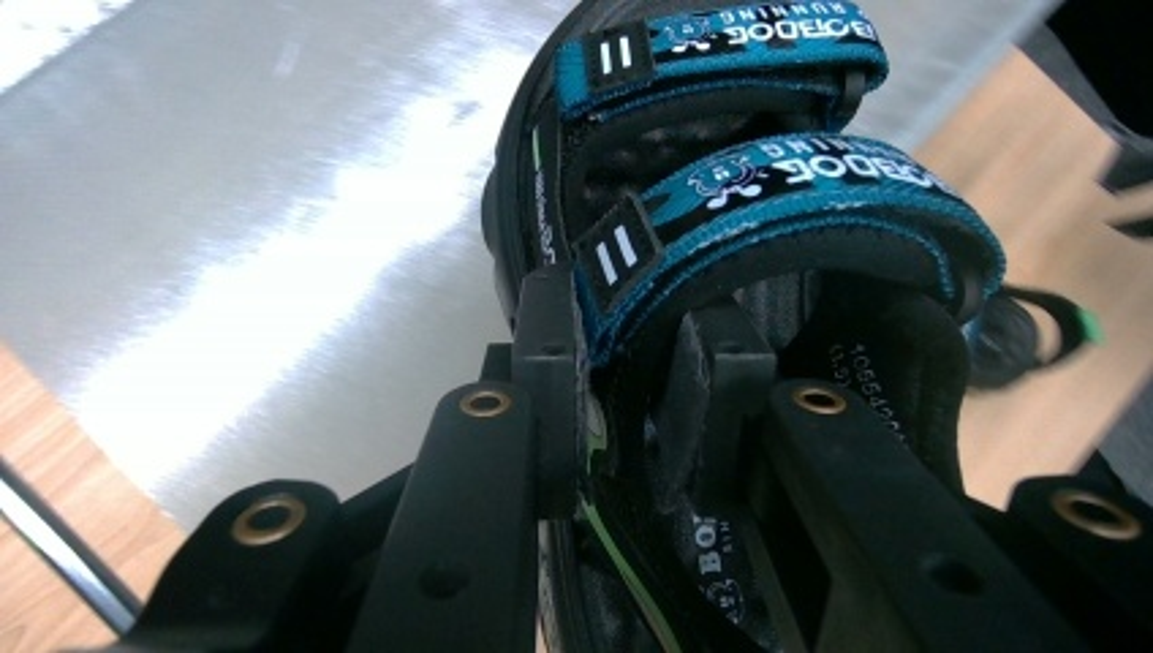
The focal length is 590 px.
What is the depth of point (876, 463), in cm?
6.6
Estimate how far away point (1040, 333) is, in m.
0.406
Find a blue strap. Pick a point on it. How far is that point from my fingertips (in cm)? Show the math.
Where the fingertips would meet: pixel (602, 301), depth ~ 10.8 cm
Blue strap: pixel (781, 186), depth ~ 9.3 cm
Ahead = object depth - fingertip depth = 9.3 - 10.8 = -1.5 cm
Right of the fingertips ~ 2.8 cm
Down from the fingertips ~ -1.8 cm
Distance = sqrt(ahead**2 + right**2 + down**2) = sqrt((-1.5)**2 + 2.8**2 + (-1.8)**2) = 3.7 cm
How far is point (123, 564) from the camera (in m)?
0.347
